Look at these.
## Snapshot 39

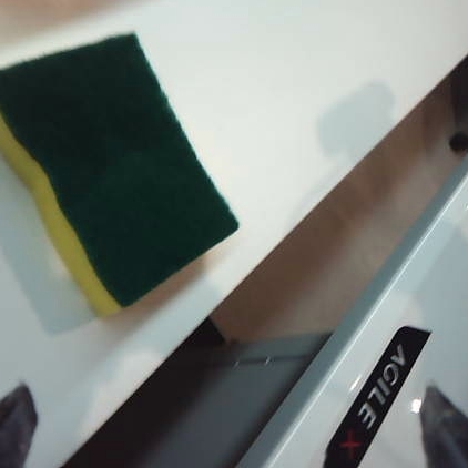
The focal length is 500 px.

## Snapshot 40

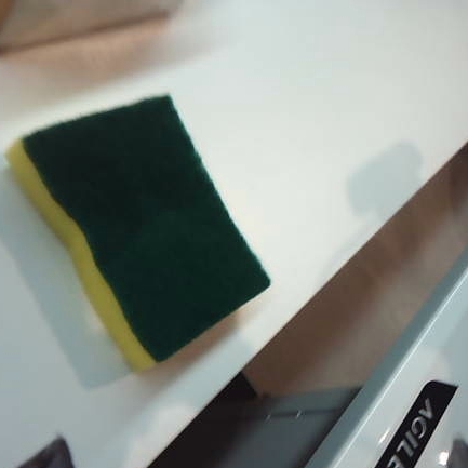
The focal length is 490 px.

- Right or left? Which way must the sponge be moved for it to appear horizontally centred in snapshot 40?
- Right.
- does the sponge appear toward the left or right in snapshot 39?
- Left.
